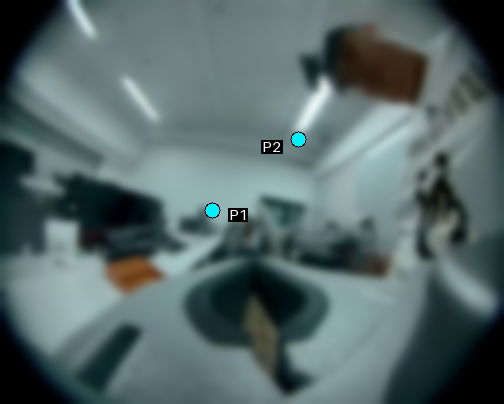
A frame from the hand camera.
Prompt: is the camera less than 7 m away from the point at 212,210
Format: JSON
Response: {"value": true}

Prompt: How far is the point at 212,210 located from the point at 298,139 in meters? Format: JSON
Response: {"value_m": 2.61}

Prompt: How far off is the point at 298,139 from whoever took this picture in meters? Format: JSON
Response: {"value_m": 2.45}

